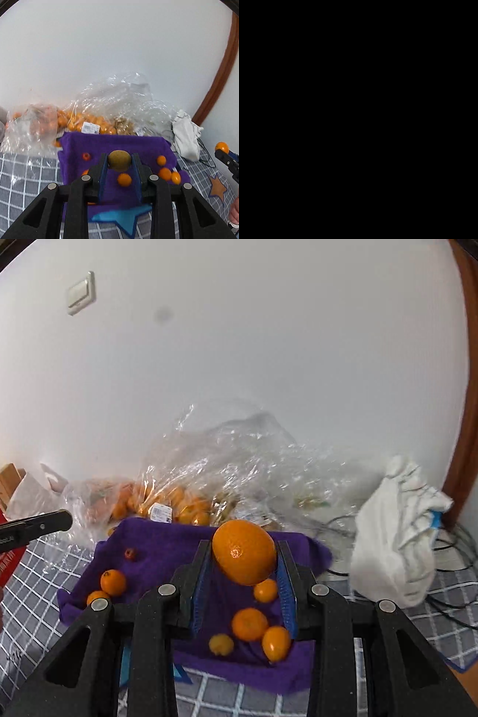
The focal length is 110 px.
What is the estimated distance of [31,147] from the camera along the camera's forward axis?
22.5 centimetres

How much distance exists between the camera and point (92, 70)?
34.4cm

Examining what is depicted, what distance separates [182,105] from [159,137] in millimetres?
282

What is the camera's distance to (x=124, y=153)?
0.115 m

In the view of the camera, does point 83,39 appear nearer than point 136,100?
Yes

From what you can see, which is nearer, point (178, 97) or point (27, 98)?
point (27, 98)

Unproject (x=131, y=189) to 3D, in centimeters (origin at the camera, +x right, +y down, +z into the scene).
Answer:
(2.9, 17.6, 24.4)

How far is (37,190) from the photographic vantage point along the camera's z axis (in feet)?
0.546

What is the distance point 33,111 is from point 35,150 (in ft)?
0.394

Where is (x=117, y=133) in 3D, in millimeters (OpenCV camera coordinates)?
(-6, 51, 400)

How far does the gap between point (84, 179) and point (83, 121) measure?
12.19 inches

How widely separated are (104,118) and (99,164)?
31.7 cm

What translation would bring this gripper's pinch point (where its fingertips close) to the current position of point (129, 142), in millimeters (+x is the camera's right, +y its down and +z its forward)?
(32, 31, 235)

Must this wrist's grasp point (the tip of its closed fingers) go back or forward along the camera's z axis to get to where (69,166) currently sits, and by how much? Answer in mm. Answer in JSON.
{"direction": "forward", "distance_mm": 94}

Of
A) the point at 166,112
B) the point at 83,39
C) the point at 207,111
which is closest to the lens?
the point at 83,39

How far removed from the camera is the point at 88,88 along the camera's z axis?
365 mm

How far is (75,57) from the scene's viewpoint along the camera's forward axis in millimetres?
301

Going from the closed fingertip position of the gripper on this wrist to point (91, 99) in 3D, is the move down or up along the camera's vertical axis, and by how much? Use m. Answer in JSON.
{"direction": "up", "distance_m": 0.113}

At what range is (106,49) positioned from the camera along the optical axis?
31.1 centimetres

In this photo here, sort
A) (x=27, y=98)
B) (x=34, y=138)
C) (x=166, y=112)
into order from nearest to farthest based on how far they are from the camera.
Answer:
1. (x=34, y=138)
2. (x=27, y=98)
3. (x=166, y=112)

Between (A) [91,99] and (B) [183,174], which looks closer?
(B) [183,174]

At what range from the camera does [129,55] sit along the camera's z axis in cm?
34.0

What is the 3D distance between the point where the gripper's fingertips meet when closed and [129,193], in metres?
0.176

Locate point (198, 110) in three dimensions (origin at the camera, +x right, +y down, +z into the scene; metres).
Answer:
(0.507, -0.065, 0.596)

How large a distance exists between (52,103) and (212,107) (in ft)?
2.771

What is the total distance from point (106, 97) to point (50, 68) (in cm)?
22.7

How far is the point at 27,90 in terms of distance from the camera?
308 mm
